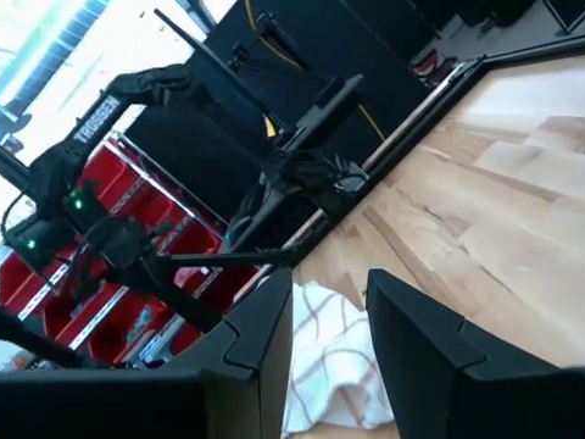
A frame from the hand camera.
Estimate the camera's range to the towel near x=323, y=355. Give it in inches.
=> It's roughly 18.6in from the lens.
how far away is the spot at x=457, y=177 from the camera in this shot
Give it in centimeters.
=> I'd estimate 53.4cm.
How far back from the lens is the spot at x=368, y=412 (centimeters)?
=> Maybe 34.4cm.
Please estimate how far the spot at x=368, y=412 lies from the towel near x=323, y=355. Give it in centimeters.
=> Looks like 13.3cm.
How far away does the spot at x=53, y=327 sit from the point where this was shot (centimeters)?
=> That's 241.3cm.
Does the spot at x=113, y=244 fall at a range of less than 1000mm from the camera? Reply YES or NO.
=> YES
